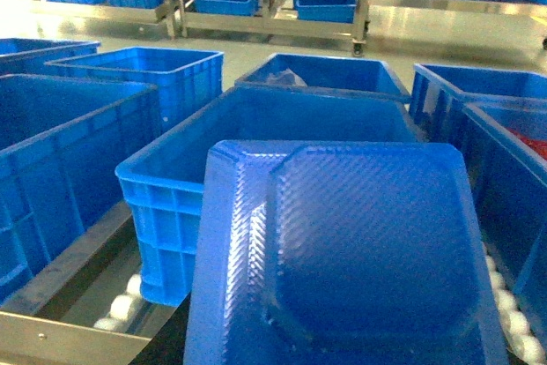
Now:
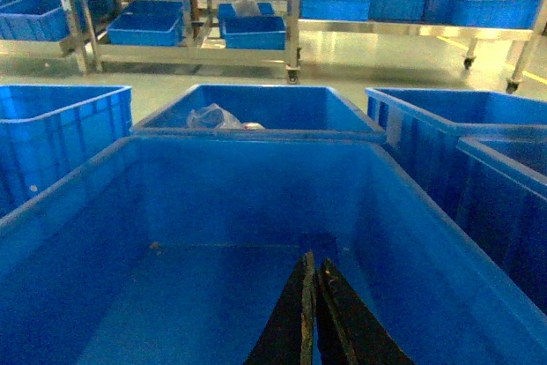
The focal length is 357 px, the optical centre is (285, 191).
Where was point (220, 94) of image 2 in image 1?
[292, 62]
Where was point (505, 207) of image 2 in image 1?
[481, 149]
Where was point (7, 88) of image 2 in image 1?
[135, 50]
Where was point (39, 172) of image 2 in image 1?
[169, 108]
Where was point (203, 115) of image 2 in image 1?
[279, 78]
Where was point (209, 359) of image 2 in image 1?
hidden
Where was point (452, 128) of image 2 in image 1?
[462, 96]
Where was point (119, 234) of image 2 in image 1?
hidden
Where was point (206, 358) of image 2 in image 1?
hidden
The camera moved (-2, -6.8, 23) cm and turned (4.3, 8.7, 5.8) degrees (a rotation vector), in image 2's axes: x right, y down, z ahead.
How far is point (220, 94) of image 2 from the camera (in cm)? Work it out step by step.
In image 1: (292, 62)
Lens distortion: small
With the camera's turn undone = (292, 62) rotated by (-4.3, -8.7, -5.8) degrees = (226, 93)
Shift in x = 226 - 220 = 6 px, too small to triangulate
Estimated depth ~ 89.3 cm
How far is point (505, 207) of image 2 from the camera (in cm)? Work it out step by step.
In image 1: (481, 149)
Lens distortion: small
With the camera's turn undone = (481, 149) rotated by (-4.3, -8.7, -5.8) degrees = (411, 162)
Shift in x = 411 - 505 = -94 px
Pixels from centre = 411 - 285 = 126 px
Depth = (focal length * move right - pixels from centre * move ahead) / shift = (357 * (-2) - 126 * 23) / (-94) = (-714 - 2898) / (-94) = -3612 / (-94) = 38.4 cm
